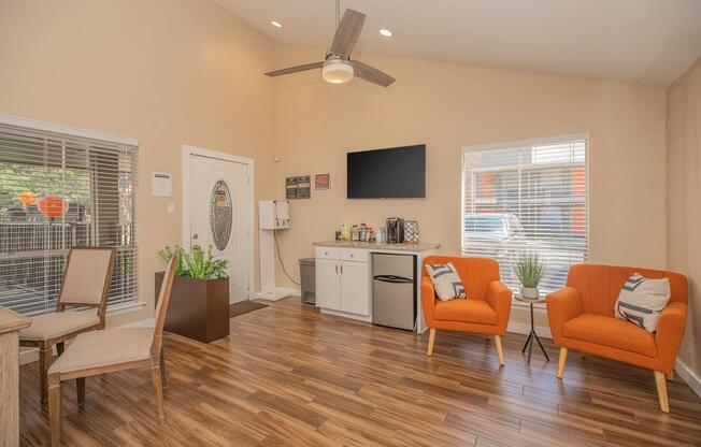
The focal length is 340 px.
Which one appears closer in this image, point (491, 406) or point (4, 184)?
point (491, 406)

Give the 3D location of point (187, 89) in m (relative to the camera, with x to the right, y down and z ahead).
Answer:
(-2.11, -1.73, 4.40)

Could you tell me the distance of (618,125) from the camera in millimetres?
3312

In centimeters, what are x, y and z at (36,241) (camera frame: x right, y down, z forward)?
(-290, 16, 313)

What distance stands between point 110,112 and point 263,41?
2839 mm

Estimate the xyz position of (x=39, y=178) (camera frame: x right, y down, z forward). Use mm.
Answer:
(-2880, -413, 3148)

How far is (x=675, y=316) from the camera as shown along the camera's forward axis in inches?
90.4

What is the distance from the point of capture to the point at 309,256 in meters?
5.54

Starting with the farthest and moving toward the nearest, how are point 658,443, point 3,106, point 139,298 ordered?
point 139,298, point 3,106, point 658,443

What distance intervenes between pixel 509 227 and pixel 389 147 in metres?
1.84

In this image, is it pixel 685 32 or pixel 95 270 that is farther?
pixel 95 270

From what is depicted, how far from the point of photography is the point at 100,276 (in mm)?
2908

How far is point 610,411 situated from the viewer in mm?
2320

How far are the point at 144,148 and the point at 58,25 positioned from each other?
1303 millimetres

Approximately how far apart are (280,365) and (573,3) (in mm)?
3478

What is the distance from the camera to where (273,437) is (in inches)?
80.6

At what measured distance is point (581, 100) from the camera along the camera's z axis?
3463 mm

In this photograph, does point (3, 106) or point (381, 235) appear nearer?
point (3, 106)

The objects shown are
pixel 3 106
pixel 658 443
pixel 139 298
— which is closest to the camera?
pixel 658 443

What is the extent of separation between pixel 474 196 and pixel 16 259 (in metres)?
4.62

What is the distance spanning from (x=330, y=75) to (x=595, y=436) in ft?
10.4

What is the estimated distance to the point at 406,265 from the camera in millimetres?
3891

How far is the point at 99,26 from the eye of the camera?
3512 mm
